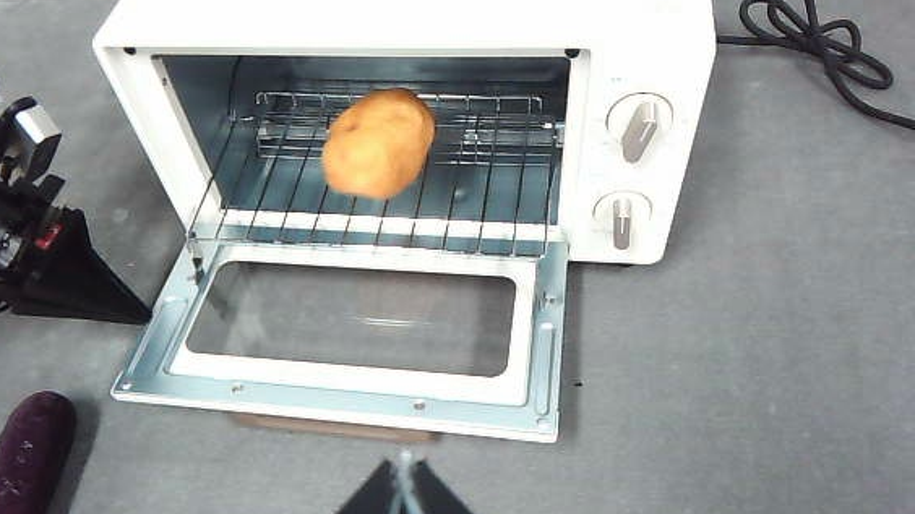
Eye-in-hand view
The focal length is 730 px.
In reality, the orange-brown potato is 69 millimetres wide.
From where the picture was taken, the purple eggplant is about 450 millimetres away.
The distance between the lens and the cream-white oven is 420 millimetres.
